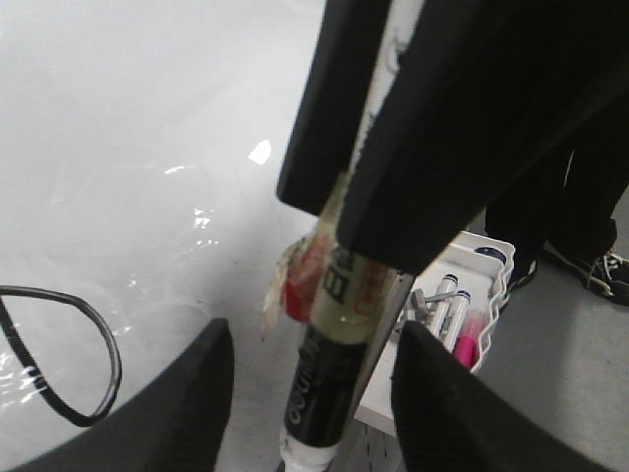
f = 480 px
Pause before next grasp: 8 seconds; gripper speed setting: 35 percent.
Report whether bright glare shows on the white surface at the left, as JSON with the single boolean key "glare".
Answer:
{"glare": true}
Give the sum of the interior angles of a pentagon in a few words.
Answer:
540 degrees
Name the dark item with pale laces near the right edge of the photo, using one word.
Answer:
Shoe
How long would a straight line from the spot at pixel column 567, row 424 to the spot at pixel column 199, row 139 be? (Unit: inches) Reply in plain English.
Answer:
My estimate is 47.7 inches.
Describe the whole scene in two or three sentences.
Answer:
A pen-like object with a pale body and a dark, lettered band is seen close up between the black fingers of a gripper. Behind it, a white tray holding several pen-like items sits on a grey surface. A wrinkled white surface and a loop of dark cord fill the left side.
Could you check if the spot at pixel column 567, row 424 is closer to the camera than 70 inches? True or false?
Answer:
True.
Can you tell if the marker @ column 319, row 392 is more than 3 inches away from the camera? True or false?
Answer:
True.
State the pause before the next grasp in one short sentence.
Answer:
The pause before the next grasp is 8 seconds.
